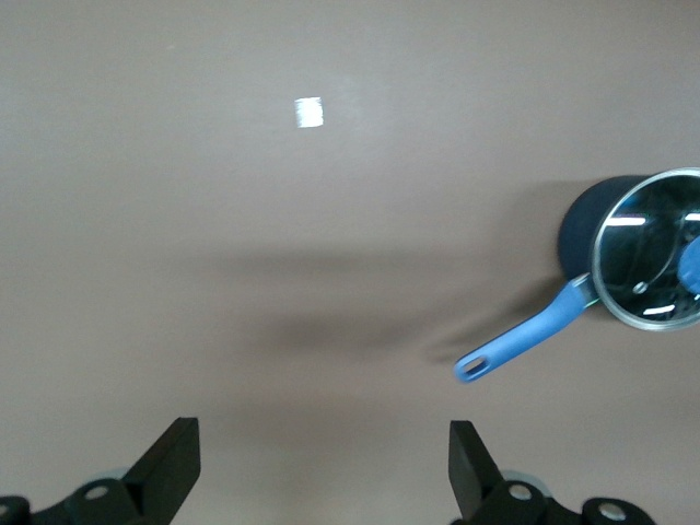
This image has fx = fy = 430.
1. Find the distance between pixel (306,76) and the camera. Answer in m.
approx. 0.467 metres
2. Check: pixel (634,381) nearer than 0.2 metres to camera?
no
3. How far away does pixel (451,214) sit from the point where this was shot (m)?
approx. 0.505 metres
